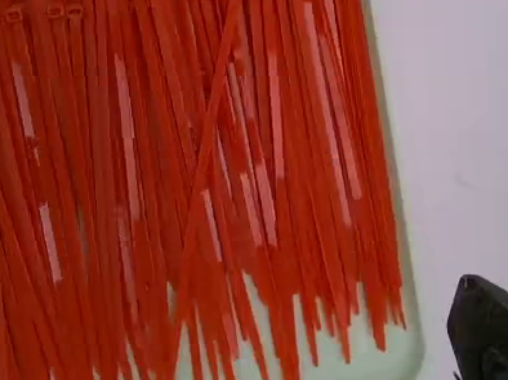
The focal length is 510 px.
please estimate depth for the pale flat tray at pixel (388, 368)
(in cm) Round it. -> 32 centimetres, roughly.
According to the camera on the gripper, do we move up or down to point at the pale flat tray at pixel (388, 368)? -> Down in the wrist-cam view.
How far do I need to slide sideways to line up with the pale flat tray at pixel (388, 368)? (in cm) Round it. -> It's 12 centimetres to the right.
